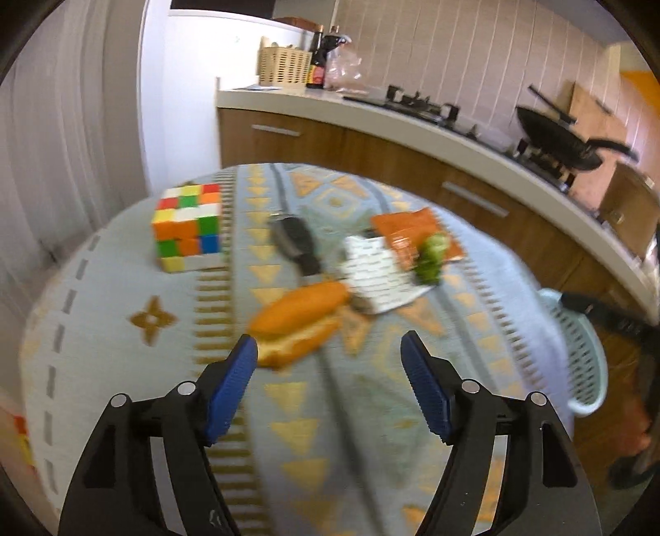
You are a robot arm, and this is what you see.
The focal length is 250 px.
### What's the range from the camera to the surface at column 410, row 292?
22.3 cm

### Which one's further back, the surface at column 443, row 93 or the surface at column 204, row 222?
The surface at column 443, row 93

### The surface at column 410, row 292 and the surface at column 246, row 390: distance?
16.0 cm

